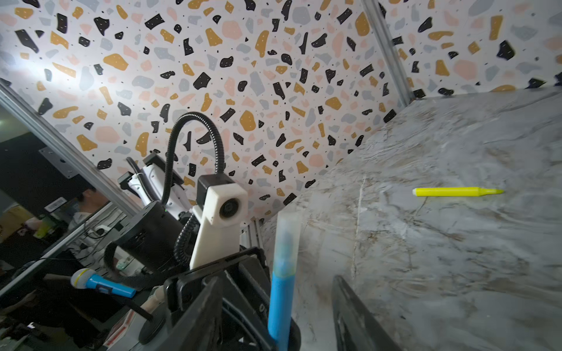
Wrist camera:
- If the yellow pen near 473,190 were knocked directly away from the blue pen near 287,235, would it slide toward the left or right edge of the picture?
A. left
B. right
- B.
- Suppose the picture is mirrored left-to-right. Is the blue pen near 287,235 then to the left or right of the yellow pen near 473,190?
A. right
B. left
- A.
